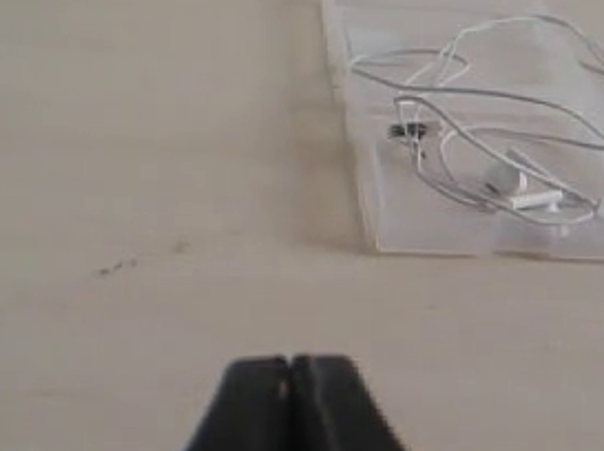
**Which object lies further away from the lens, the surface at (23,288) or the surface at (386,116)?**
the surface at (386,116)

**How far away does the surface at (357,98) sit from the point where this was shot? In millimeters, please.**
474 mm

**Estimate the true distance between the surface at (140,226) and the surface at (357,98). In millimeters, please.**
128 mm

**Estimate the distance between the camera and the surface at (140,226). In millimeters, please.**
395 mm

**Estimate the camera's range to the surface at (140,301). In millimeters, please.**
366 mm

